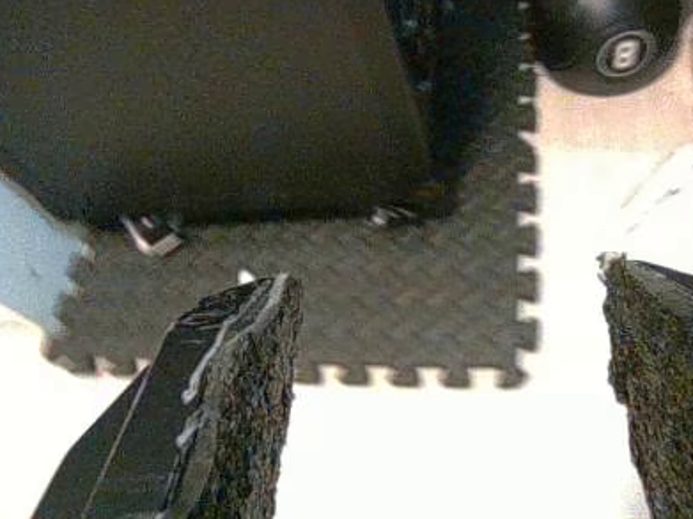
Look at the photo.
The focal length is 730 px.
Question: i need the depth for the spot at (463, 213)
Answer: The spot at (463, 213) sits about 78.4 centimeters away.

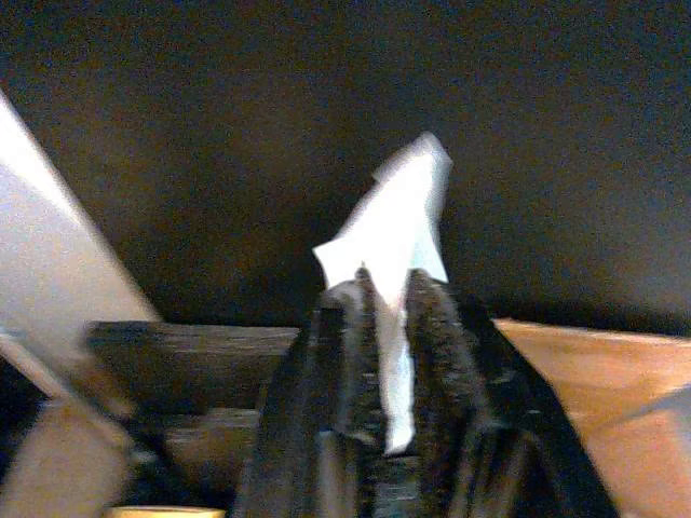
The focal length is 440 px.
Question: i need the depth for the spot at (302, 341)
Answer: The spot at (302, 341) sits about 7.4 centimeters away.

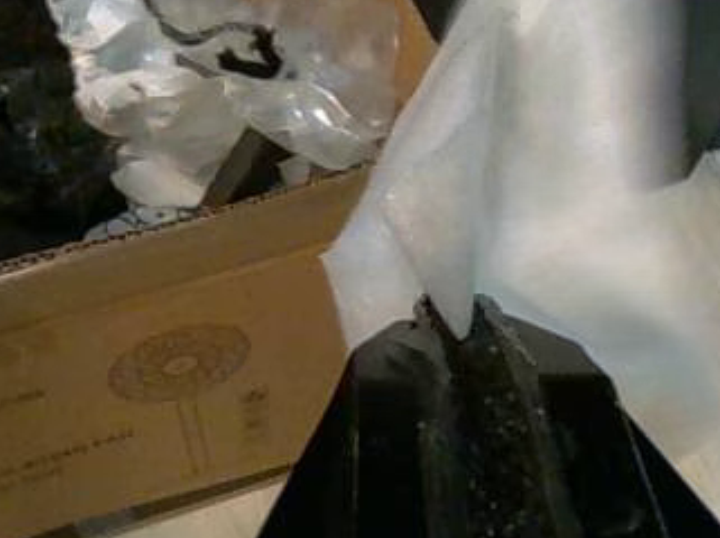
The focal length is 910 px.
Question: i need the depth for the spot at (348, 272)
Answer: The spot at (348, 272) sits about 12.1 centimeters away.

